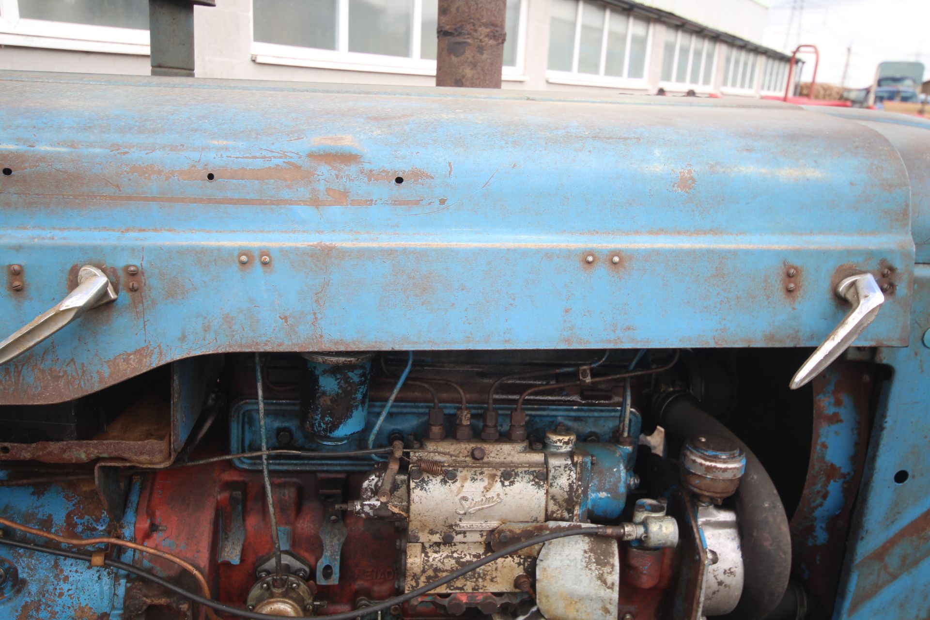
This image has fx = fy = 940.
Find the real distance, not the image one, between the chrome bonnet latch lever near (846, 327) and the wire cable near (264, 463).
I'd say 58.4 centimetres.
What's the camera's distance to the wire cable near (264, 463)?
Estimated at 95.7 centimetres.
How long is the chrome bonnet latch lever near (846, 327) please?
I'd say 12.8 centimetres.
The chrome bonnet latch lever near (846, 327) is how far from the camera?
Roughly 88.1 centimetres.
